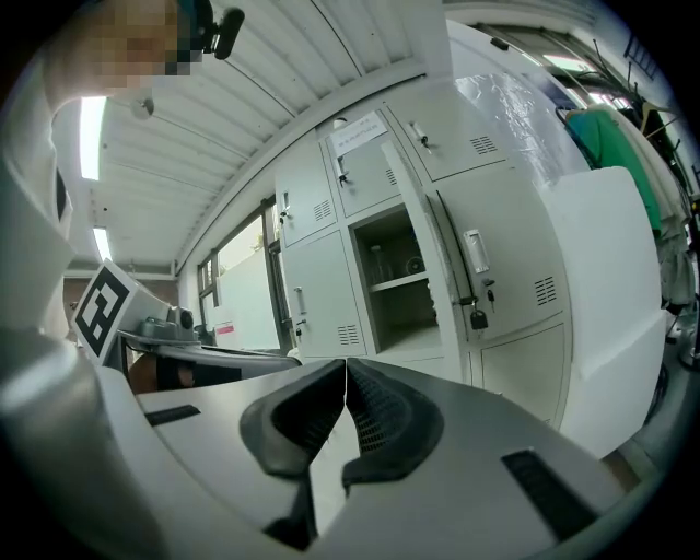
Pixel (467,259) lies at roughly 35.8 cm from the camera.
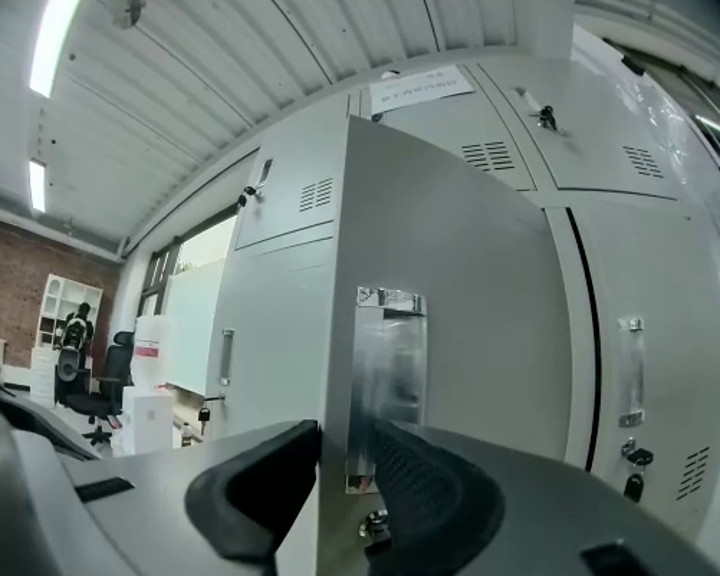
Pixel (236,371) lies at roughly 33.4 cm from the camera.
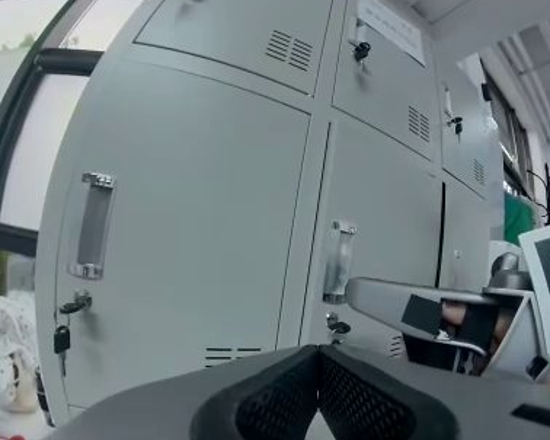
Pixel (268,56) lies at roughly 28.5 cm from the camera.
